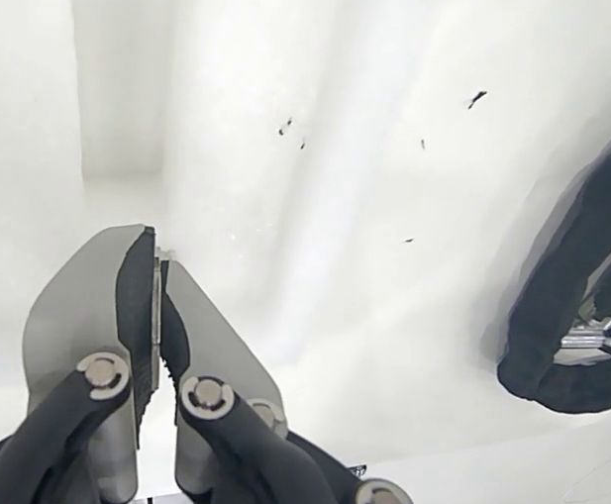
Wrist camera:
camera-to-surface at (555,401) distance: 33 cm.
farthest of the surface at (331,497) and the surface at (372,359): The surface at (372,359).
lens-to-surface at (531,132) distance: 20 cm.
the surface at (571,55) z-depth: 18 cm.
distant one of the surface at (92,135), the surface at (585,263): The surface at (585,263).
